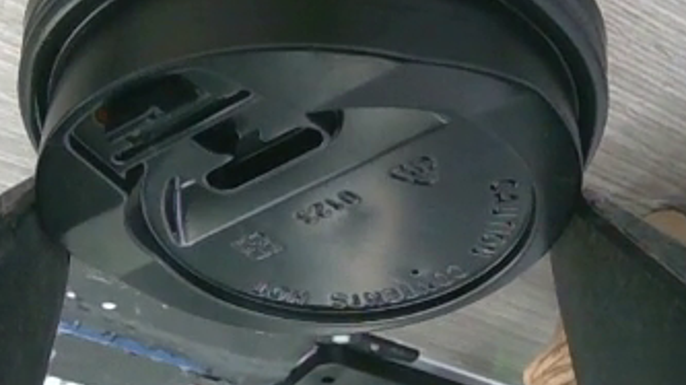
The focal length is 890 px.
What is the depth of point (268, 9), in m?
0.10
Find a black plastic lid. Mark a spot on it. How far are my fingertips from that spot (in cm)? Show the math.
Where the fingertips would meet: at (308, 193), depth ≈ 14.9 cm
Black plastic lid: at (316, 42), depth ≈ 10.1 cm
Forward = object depth - fingertip depth = 10.1 - 14.9 = -4.8 cm
Right of the fingertips ≈ 0.2 cm
Down from the fingertips ≈ -2.3 cm
Total distance = √(forward² + right² + down²) = √((-4.8)² + 0.2² + (-2.3)²) = 5.3 cm
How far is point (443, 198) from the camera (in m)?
0.12
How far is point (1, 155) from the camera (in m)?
0.31
